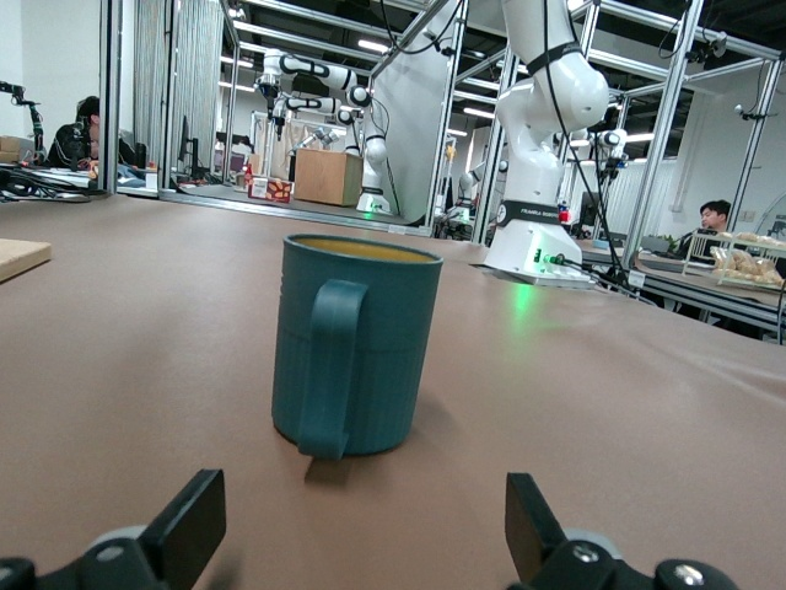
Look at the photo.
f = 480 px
Question: For a 38 mm opening, is the cup narrow enough? Reply YES or NO.
Answer: NO

